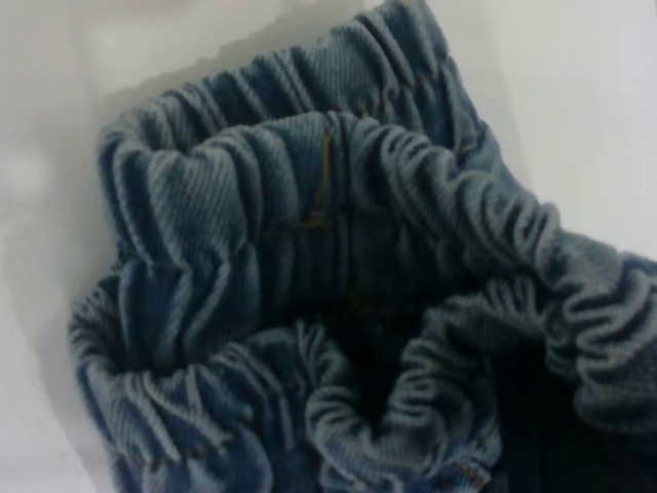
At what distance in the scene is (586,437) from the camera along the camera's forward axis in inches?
3.78

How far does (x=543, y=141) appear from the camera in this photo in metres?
0.174

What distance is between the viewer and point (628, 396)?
0.314 feet

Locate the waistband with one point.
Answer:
[339,308]

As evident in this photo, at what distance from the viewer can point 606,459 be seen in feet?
0.301
